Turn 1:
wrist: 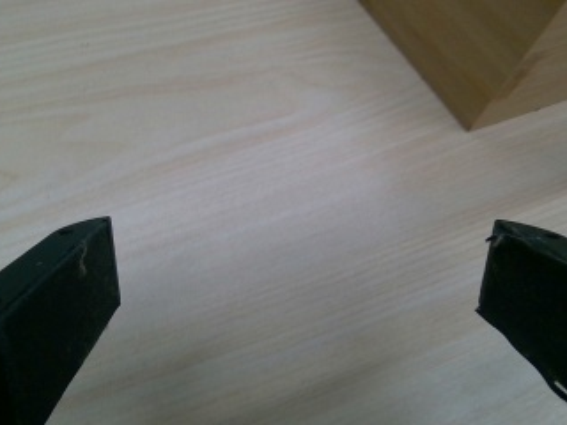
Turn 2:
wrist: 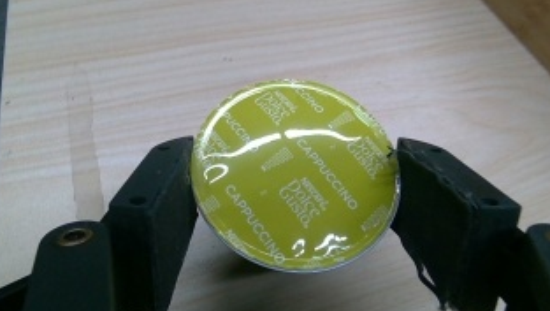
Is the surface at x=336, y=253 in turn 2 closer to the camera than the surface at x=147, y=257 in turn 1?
Yes.
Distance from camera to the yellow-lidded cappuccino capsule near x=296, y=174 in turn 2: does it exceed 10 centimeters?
No.
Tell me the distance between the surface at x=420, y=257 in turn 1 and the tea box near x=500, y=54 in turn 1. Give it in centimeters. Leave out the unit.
8
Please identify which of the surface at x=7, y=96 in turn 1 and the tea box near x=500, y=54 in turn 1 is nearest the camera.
tea box near x=500, y=54 in turn 1
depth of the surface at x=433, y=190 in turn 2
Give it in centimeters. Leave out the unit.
8
